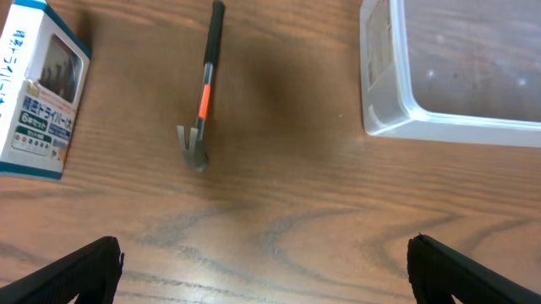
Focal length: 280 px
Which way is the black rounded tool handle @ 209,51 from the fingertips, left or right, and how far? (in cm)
left 6.4
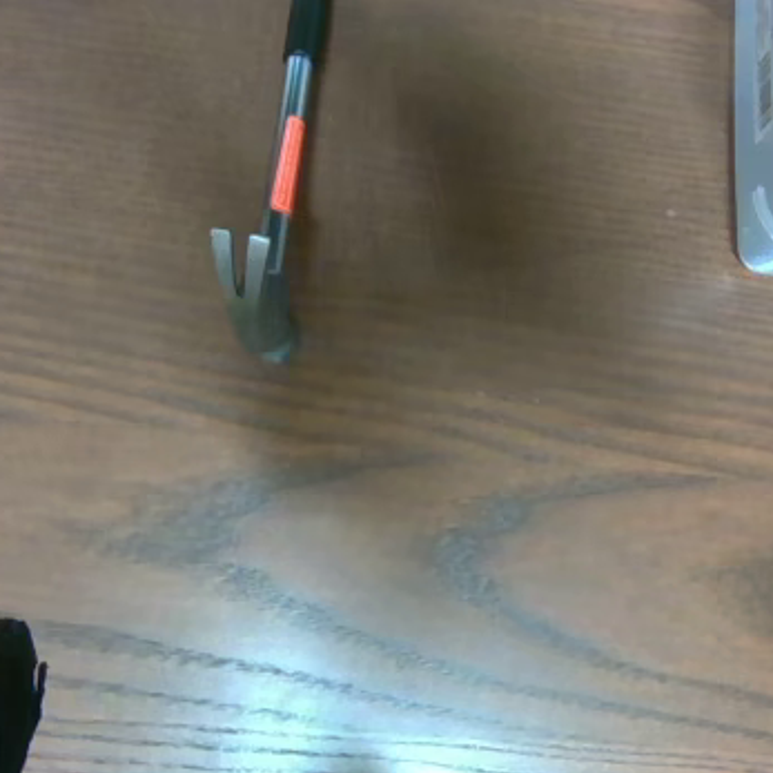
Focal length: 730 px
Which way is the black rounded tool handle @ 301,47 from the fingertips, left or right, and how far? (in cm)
left 4.7
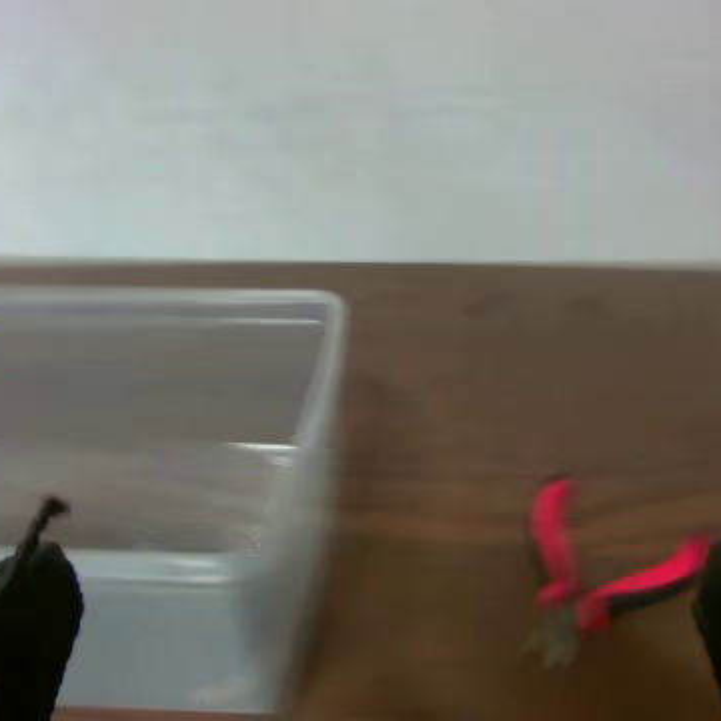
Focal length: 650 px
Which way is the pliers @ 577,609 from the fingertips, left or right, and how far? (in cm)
right 8.6
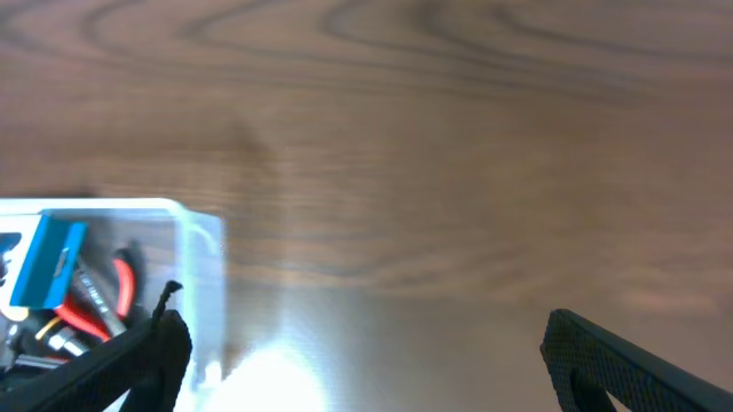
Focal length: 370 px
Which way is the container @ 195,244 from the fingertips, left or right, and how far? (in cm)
left 16.1
